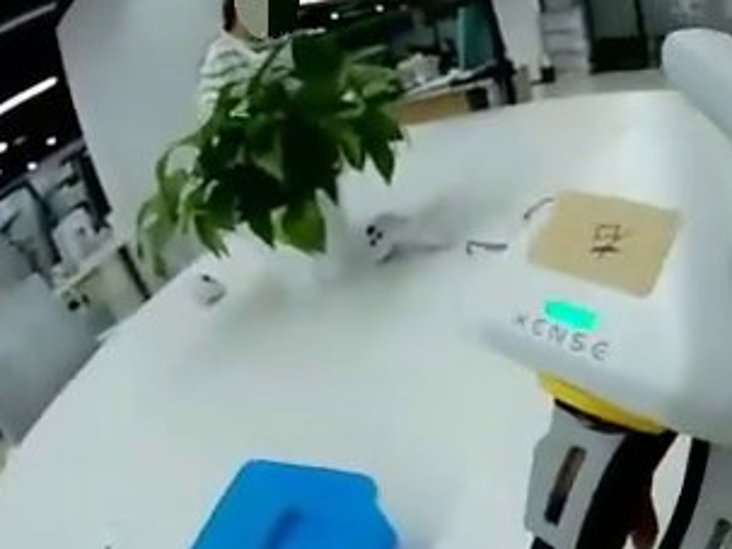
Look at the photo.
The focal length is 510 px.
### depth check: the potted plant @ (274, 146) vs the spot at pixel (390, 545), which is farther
the potted plant @ (274, 146)

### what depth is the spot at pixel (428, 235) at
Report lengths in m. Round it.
0.69 m

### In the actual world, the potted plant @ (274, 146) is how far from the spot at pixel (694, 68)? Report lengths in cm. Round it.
53 cm

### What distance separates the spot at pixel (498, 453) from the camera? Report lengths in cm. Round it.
32 cm

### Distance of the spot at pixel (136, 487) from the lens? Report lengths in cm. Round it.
48 cm

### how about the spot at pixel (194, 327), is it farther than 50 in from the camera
no

